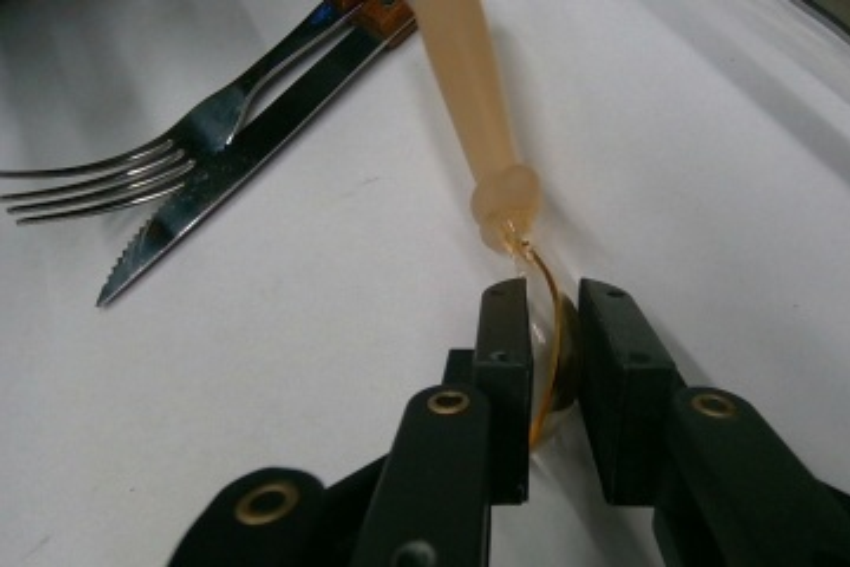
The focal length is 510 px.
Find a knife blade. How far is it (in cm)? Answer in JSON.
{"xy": [234, 164], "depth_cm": 14.6}
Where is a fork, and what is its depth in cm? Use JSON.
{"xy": [145, 171], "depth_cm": 15.2}
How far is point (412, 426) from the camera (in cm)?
6.5
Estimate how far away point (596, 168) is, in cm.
13.0
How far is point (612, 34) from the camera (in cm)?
14.8
